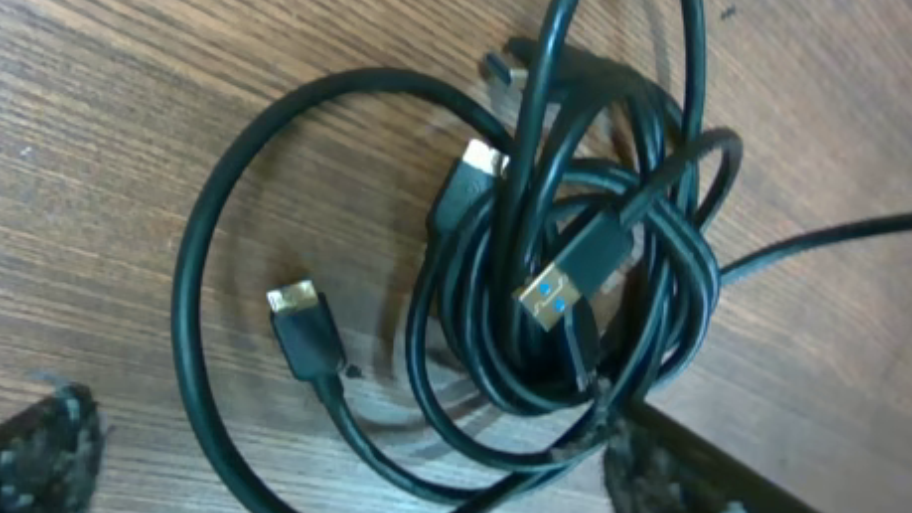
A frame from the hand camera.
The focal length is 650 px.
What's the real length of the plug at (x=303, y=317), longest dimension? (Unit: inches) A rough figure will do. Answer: 1 inch
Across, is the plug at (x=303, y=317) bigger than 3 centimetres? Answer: no
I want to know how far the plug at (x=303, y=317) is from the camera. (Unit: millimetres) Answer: 162 millimetres
